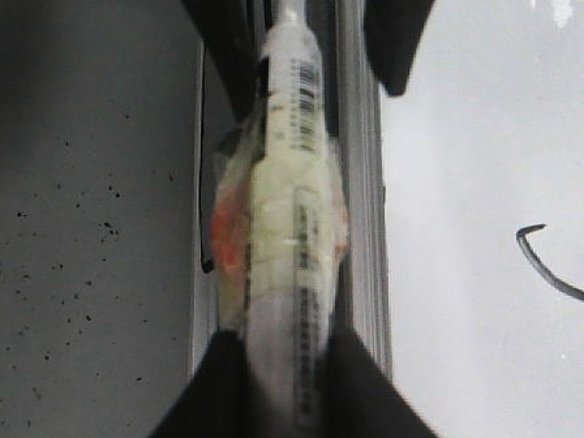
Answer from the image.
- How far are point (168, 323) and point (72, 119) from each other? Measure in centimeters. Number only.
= 38.0
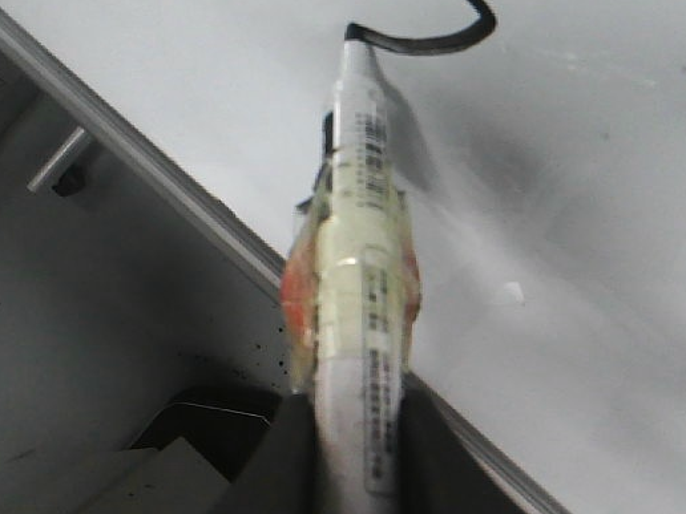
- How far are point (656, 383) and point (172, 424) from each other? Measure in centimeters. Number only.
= 88.9
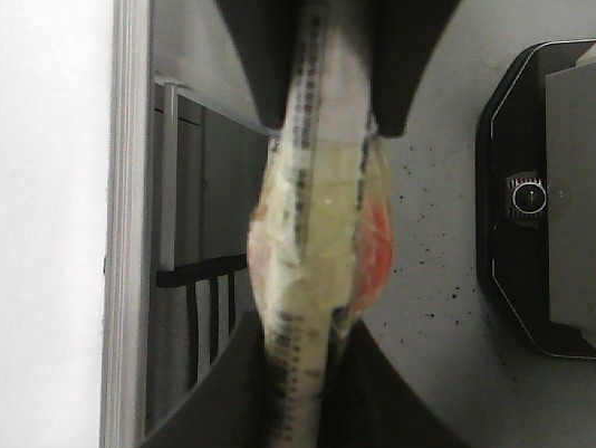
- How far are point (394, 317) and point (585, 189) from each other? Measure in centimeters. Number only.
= 44.7
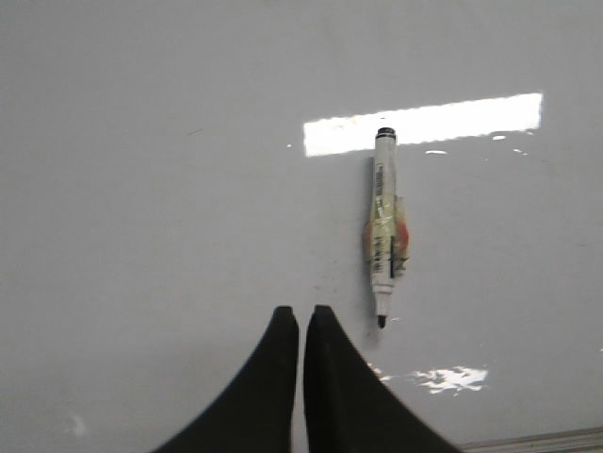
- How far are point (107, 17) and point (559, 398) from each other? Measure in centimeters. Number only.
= 43.0
